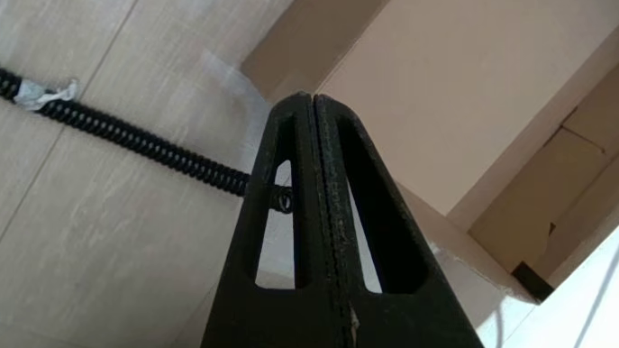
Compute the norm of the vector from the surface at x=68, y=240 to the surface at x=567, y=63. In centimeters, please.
around 47.6 cm
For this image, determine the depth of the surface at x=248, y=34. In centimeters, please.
around 48.9 cm
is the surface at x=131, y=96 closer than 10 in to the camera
no
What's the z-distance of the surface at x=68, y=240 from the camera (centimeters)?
around 52.0 cm
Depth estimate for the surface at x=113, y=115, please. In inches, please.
around 18.7 in
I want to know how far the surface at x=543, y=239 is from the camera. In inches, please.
around 20.2 in
